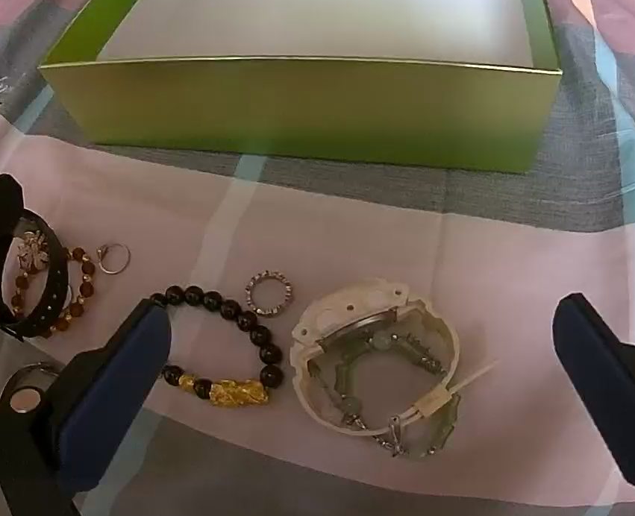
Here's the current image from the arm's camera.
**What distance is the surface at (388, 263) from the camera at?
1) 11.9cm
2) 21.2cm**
2

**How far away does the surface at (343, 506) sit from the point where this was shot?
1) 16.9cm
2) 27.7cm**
1

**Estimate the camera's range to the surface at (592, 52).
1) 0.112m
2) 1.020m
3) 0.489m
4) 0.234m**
4

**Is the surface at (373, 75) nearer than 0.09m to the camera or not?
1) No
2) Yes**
1

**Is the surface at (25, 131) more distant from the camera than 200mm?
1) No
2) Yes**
2

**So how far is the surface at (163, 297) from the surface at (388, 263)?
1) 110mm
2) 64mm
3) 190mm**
1

